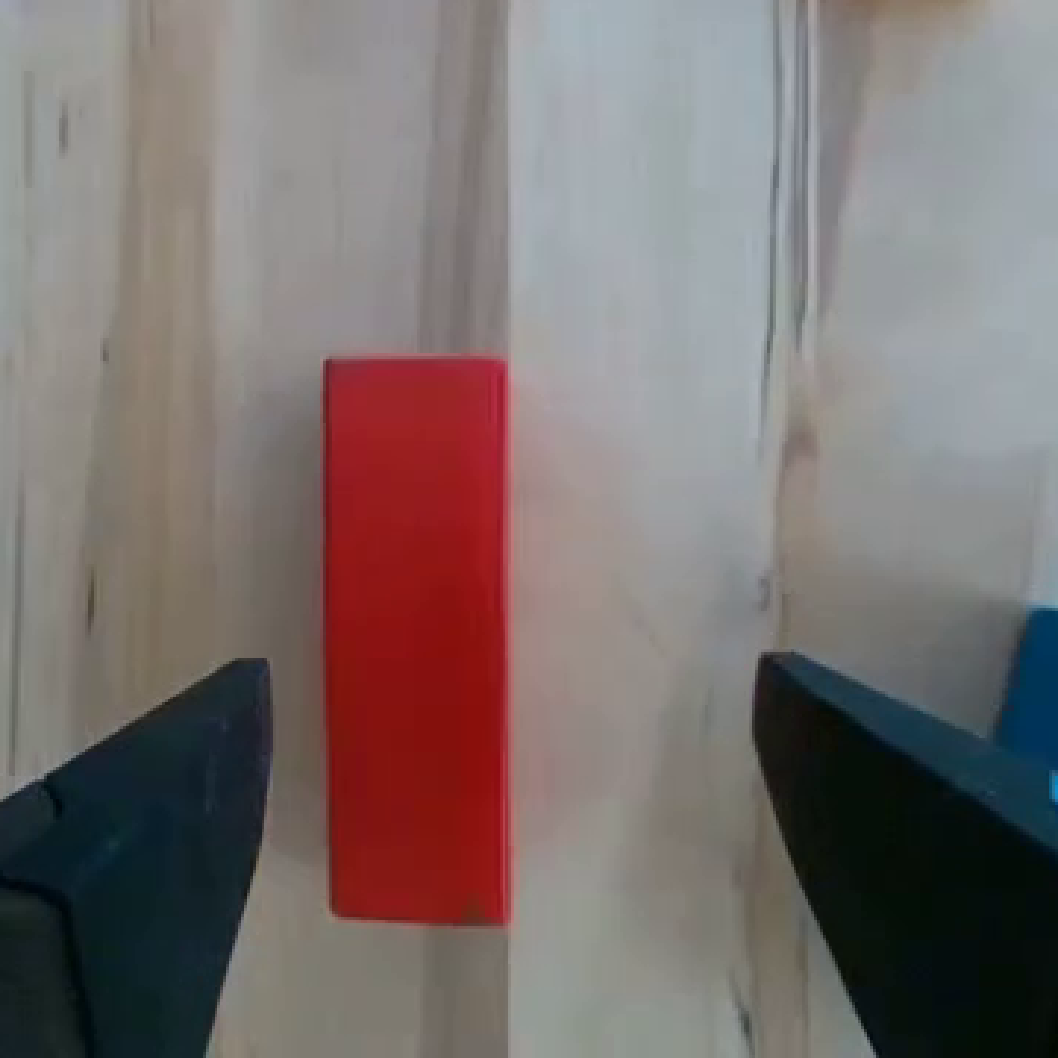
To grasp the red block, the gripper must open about 0.9 in.
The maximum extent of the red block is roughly 3.0 in.
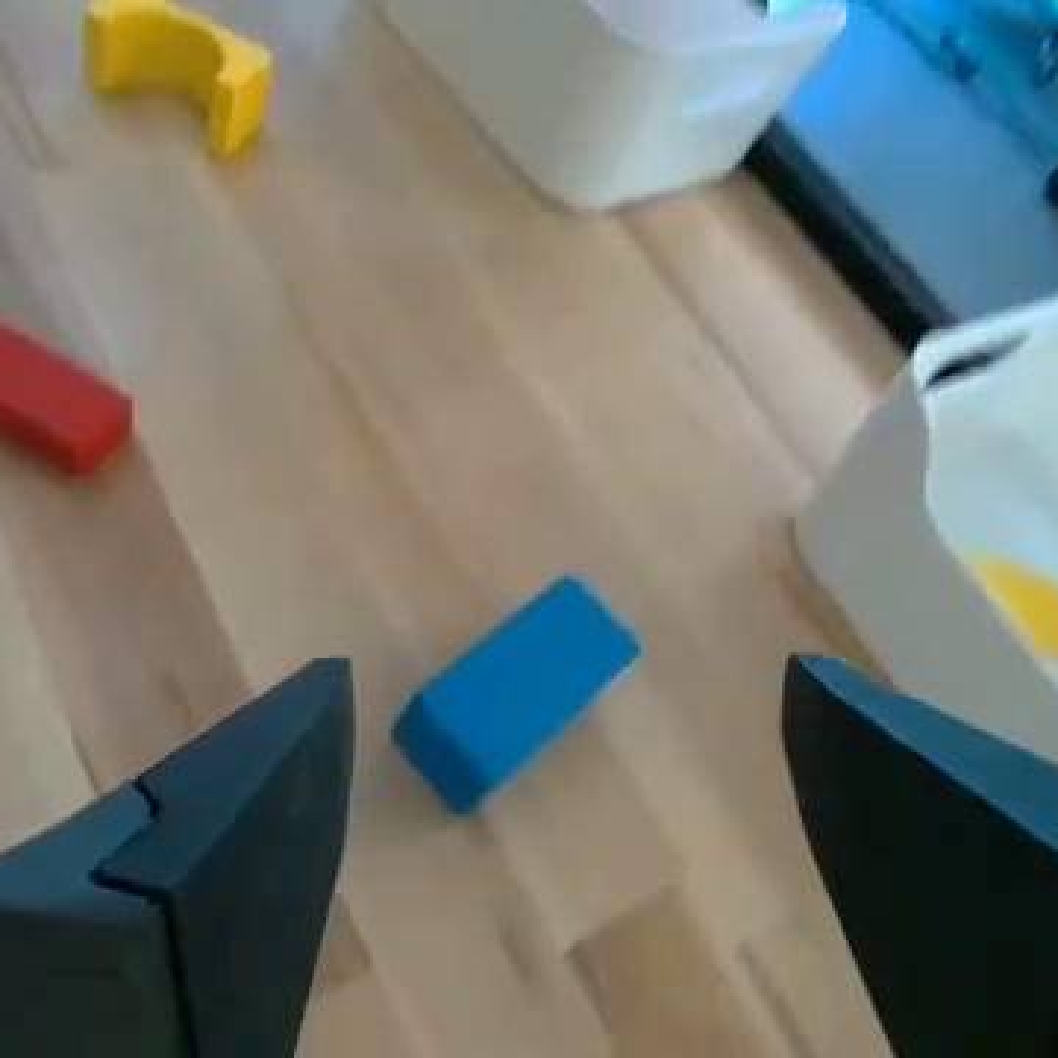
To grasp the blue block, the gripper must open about 1.2 in.
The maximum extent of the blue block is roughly 2.6 in.
